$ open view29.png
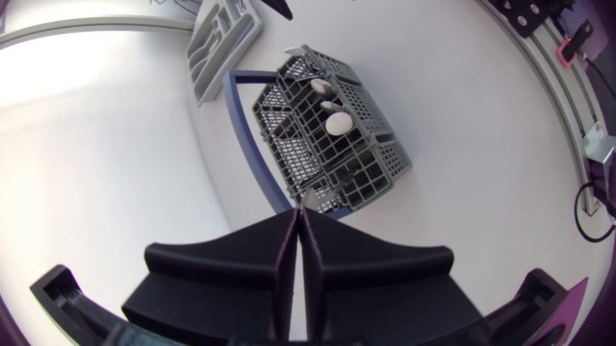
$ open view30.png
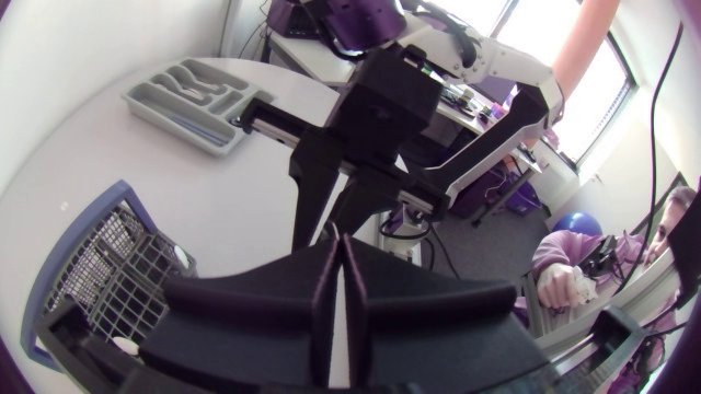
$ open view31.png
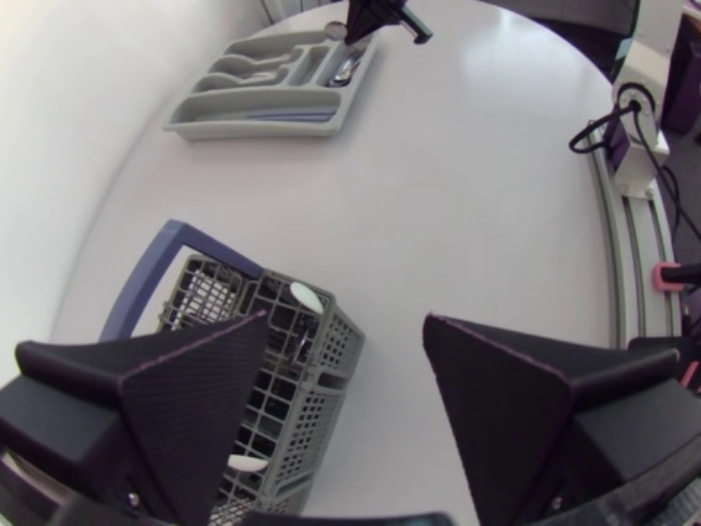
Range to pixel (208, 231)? 44.4cm
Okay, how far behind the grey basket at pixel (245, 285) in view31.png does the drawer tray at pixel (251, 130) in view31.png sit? 22.5cm
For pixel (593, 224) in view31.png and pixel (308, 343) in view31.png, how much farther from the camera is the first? 8.3cm
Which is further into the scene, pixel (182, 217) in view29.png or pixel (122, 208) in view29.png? pixel (182, 217) in view29.png
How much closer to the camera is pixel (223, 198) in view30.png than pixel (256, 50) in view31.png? 17.4cm
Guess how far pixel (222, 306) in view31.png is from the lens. 24.8cm
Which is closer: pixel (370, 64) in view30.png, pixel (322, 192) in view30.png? pixel (370, 64) in view30.png
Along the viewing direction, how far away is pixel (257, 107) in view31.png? 51.8cm
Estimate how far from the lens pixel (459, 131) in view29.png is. 25.3cm
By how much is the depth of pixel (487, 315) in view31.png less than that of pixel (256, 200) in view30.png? 14.5cm
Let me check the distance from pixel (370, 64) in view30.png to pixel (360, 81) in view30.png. 1.1cm
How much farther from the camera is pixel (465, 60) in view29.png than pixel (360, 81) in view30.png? 11.4cm
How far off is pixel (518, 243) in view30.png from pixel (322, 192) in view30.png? 260.8cm
